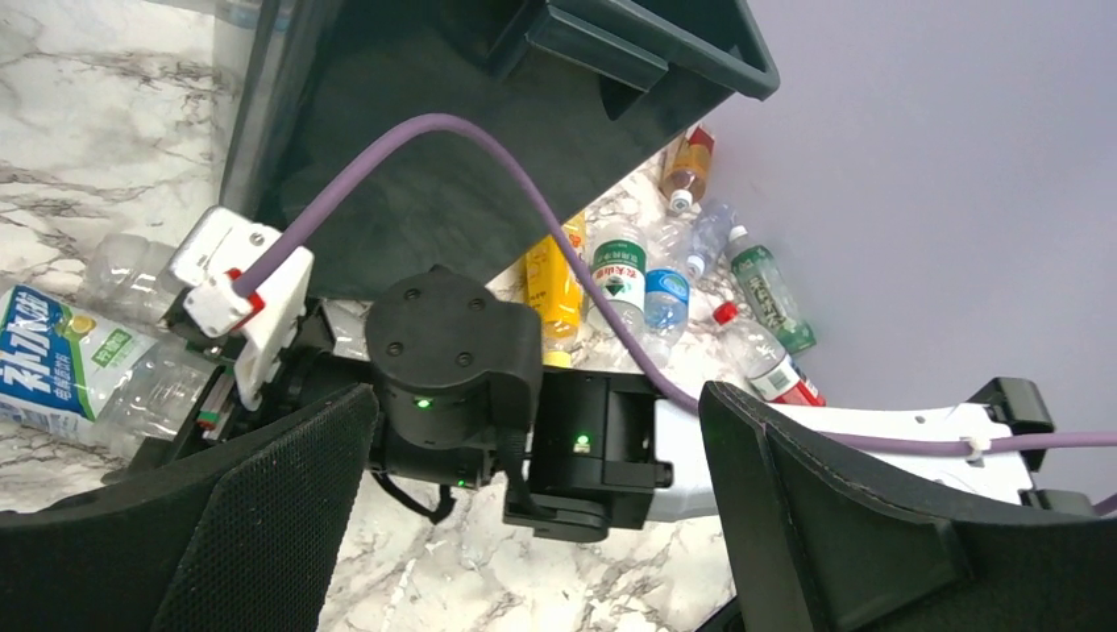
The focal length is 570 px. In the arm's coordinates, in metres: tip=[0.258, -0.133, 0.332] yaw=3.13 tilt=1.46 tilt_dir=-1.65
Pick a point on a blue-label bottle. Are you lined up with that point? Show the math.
Blue-label bottle: pixel (66, 375)
Spot straight below the gripper: (271, 567)
Error right in the image ≈ -0.136 m
Error up in the image ≈ 0.076 m
Image right, in the arm's axes = (cos(yaw), sin(yaw)) = (cos(3.13), sin(3.13)) = (-1.000, 0.012)
Image up, in the arm's axes = (-sin(yaw), cos(yaw)) = (-0.012, -1.000)
Move = error right × image right + error up × image up = -0.136 × (-1.000, 0.012) + 0.076 × (-0.012, -1.000) = (0.135, -0.078) m
Goal = tip + move = (0.258, -0.133) + (0.135, -0.078) = (0.393, -0.211) m
Length of the move = √(0.135² + (-0.078)²) = 0.156 m
Lined up (within 0.02 m)? 0.156 ≥ 0.02, so no
